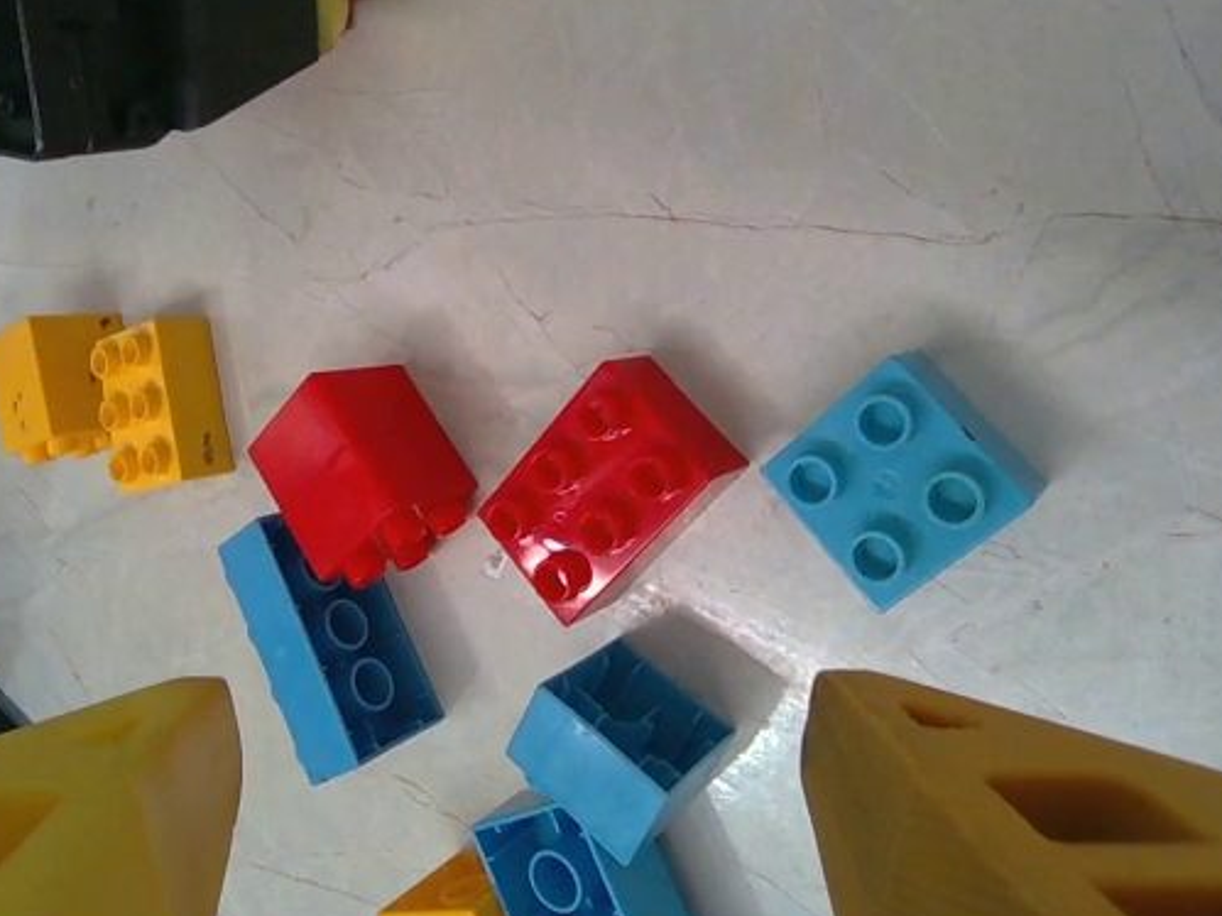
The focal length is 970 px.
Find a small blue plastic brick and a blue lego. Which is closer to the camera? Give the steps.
Small blue plastic brick: at (348, 679), depth ≈ 23.5 cm
Blue lego: at (615, 743), depth ≈ 19.6 cm
Depths: 19.6 < 23.5
Closer to the camera: blue lego
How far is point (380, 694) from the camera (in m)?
0.239
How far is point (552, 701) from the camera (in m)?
0.187
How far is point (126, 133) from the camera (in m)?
0.185
